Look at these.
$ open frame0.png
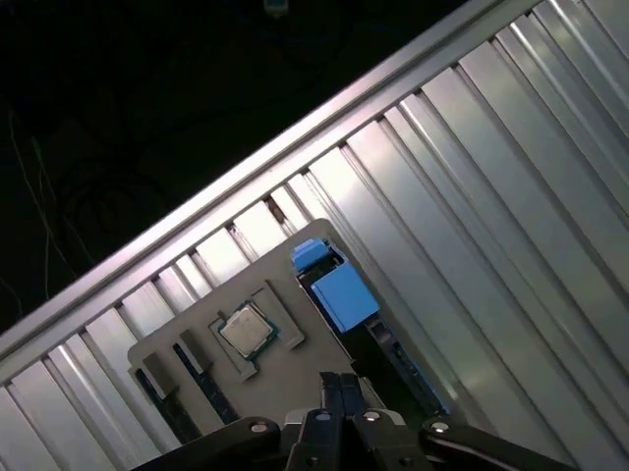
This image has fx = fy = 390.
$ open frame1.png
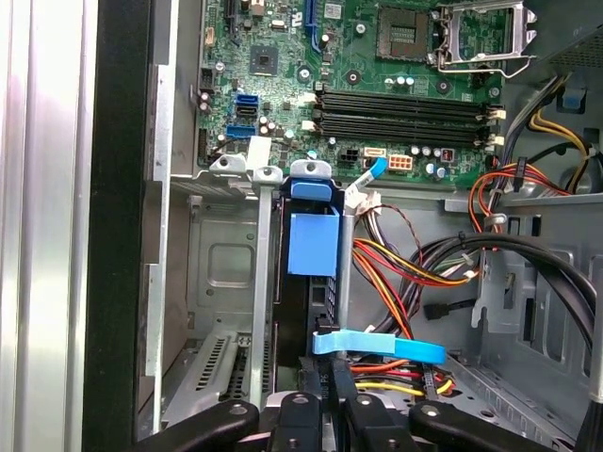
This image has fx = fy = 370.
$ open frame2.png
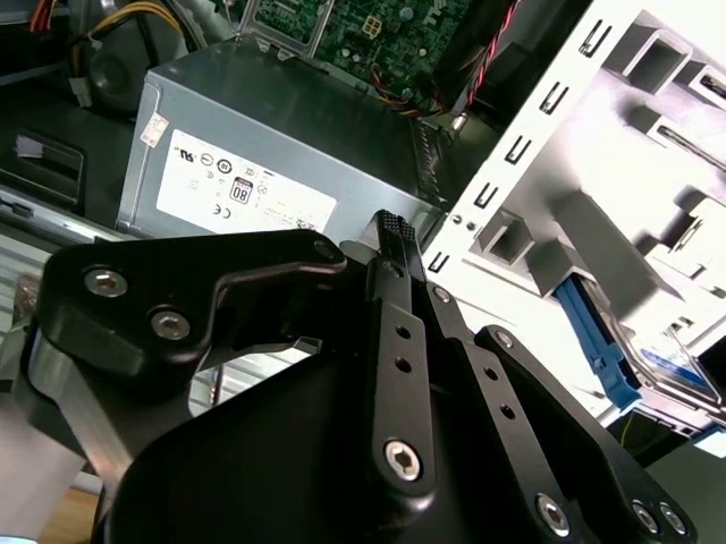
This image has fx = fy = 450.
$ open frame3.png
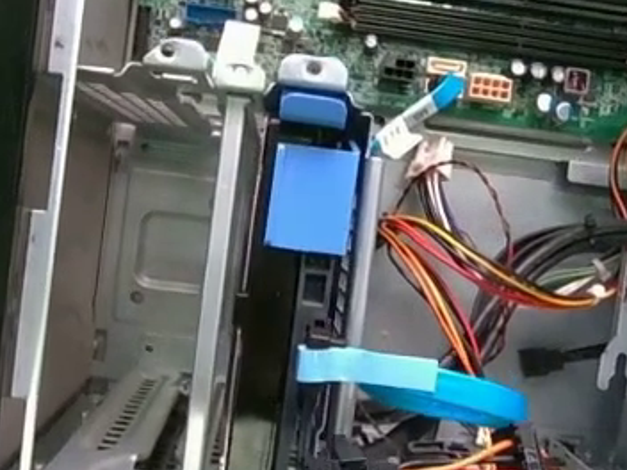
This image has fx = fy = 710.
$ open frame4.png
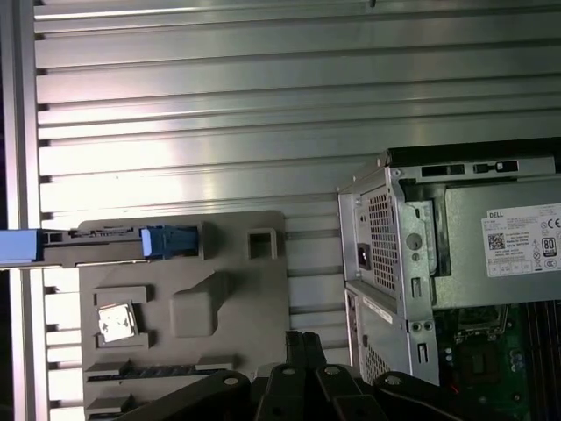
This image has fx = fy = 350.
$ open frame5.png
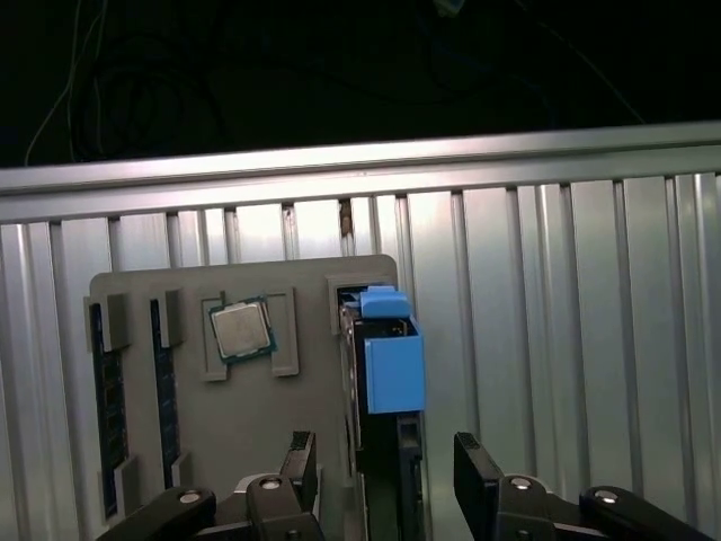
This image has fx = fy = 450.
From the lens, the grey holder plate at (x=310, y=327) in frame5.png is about 30.3 cm away.
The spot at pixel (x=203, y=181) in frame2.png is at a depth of 20.6 cm.
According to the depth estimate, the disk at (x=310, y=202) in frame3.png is 17.6 cm from the camera.
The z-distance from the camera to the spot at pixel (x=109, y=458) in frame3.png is 21.3 cm.
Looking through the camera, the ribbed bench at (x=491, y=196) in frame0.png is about 33.0 cm away.
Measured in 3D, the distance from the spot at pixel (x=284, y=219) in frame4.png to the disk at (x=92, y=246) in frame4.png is 19.9 cm.
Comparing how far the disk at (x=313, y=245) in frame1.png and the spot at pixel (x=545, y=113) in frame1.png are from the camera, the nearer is the disk at (x=313, y=245) in frame1.png.
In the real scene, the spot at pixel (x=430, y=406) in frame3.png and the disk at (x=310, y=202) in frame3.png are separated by 6.3 cm, point to point.
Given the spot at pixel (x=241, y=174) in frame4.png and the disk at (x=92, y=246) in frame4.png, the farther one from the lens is the spot at pixel (x=241, y=174) in frame4.png.
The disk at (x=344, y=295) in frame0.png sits 17.2 cm from the camera.
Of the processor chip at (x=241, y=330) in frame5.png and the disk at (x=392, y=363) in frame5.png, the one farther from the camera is the processor chip.
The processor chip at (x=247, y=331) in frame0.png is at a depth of 31.1 cm.
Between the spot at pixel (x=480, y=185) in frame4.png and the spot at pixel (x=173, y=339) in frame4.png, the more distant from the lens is the spot at pixel (x=173, y=339) in frame4.png.
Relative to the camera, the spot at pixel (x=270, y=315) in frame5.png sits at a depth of 29.3 cm.
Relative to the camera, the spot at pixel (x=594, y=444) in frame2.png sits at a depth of 9.0 cm.
